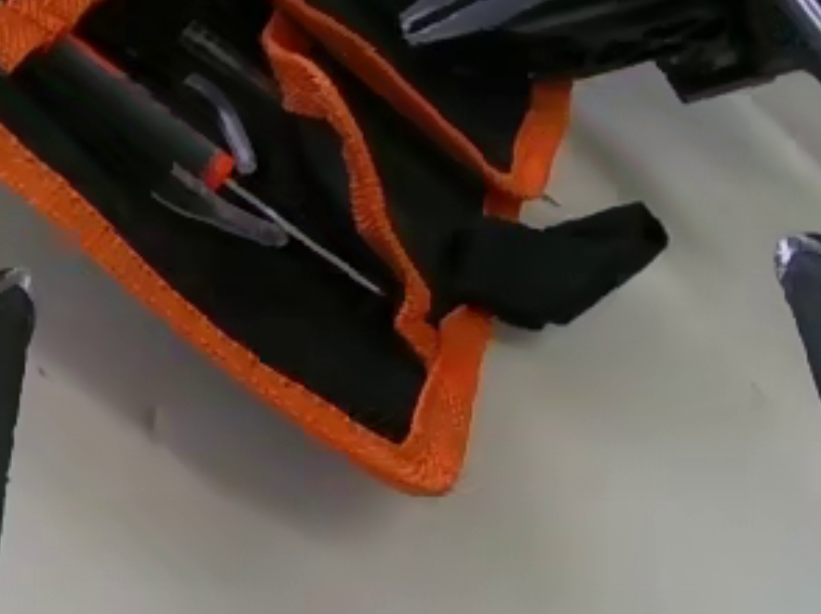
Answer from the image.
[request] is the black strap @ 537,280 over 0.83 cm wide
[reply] yes
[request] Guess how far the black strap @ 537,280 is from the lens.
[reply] 212 mm
